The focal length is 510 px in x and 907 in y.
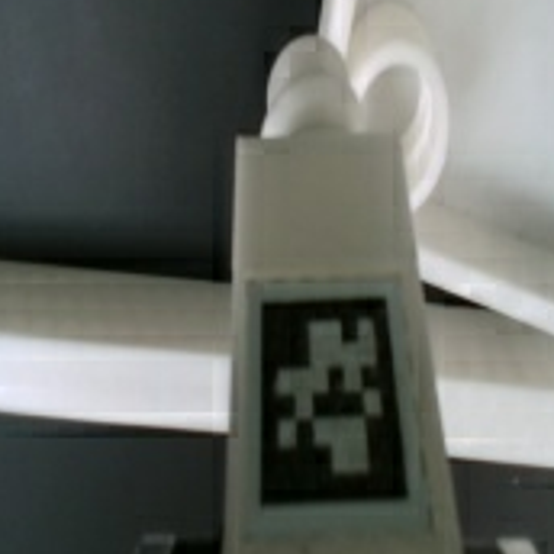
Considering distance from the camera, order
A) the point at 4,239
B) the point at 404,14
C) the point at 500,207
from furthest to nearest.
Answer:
the point at 4,239 > the point at 500,207 > the point at 404,14

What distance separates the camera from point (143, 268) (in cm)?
21.0

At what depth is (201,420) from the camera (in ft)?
0.62

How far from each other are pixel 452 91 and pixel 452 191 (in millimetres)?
22

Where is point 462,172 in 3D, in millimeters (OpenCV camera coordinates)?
(68, -22, 186)

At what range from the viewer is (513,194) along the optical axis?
0.19 m

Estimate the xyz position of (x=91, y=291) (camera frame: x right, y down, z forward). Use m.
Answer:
(-0.072, 0.003, 0.202)

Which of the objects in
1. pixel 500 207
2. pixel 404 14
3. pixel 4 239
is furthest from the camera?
pixel 4 239

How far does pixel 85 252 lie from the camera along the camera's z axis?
0.21 metres

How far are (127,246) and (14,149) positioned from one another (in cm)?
4.5

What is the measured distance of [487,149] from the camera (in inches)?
7.22

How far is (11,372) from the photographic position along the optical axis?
0.624 ft

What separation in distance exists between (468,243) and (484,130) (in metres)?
0.02

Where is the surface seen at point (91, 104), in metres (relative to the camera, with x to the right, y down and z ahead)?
(-0.068, -0.036, 0.192)

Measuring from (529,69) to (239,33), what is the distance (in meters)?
0.10

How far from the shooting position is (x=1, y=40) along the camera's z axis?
0.19 meters

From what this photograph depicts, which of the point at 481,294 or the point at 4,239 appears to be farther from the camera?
the point at 4,239

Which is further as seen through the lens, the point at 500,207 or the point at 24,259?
the point at 24,259

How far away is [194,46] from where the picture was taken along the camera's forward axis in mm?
183

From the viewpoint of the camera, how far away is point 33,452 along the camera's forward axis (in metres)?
0.24

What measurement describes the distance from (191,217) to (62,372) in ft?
0.19

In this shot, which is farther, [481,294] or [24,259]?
[24,259]
